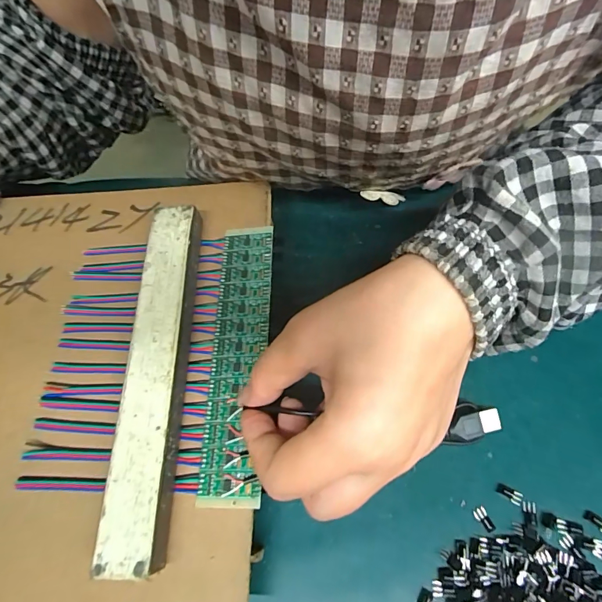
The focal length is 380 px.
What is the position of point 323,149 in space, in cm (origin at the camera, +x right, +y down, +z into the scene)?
(1.2, -8.1, 20.4)

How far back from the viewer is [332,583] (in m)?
0.200

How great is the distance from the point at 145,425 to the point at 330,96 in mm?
180

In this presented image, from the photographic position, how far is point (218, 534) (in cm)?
18.6

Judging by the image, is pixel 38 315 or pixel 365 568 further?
pixel 38 315

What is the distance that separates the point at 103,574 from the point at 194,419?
0.244 ft

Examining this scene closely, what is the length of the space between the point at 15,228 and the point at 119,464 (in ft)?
0.661

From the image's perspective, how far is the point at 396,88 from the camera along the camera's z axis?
0.164m

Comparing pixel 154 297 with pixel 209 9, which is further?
pixel 154 297

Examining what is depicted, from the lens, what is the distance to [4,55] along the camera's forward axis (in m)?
0.261

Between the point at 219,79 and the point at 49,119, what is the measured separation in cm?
18.8

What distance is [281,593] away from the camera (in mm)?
201

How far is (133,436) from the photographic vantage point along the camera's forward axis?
0.626ft

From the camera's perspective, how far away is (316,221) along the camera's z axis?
0.301m

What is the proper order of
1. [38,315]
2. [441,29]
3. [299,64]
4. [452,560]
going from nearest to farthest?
[441,29]
[299,64]
[452,560]
[38,315]

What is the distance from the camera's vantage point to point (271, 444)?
17.0 centimetres

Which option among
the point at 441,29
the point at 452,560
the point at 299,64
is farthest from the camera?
the point at 452,560

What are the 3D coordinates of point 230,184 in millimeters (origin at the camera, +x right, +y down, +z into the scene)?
(-51, -85, 281)

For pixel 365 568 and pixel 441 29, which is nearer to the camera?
pixel 441 29

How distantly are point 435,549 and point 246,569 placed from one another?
0.099 m

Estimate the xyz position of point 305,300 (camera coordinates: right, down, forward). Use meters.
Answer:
(0.004, -0.001, 0.277)

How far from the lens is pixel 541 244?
148 mm

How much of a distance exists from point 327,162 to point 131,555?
215mm
